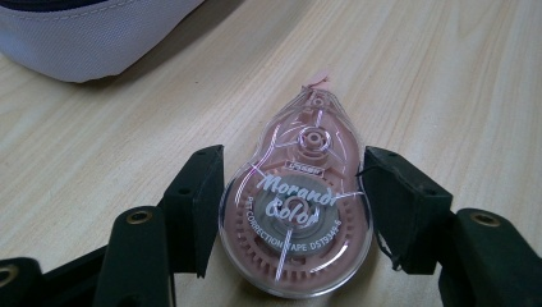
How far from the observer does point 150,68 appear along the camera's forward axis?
14.8 cm

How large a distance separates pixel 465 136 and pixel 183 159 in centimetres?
12.9

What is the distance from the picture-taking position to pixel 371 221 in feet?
0.28

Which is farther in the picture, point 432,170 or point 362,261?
point 432,170

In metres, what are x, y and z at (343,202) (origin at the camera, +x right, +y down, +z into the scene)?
(0.023, 0.015, 0.087)

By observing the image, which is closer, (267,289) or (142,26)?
(267,289)

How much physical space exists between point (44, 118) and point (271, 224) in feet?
0.41

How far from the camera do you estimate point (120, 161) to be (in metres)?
0.12

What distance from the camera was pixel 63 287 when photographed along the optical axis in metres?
0.06

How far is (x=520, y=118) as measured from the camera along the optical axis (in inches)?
5.21

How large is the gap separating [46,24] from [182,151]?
0.231 feet

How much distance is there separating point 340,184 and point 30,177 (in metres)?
0.13

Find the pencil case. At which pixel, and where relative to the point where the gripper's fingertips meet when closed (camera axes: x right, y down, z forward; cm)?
[96,39], offset (-8.3, -5.6, 0.3)

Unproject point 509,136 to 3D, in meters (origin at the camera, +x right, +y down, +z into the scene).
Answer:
(0.110, -0.008, 0.128)

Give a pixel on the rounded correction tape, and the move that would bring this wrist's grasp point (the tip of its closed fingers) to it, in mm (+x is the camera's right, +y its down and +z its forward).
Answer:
(297, 211), offset (-2, 10, -31)

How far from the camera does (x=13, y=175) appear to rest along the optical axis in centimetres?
11.7

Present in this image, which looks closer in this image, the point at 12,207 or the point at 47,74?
the point at 12,207

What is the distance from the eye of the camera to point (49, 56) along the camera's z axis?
0.12 metres

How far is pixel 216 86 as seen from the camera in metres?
0.14
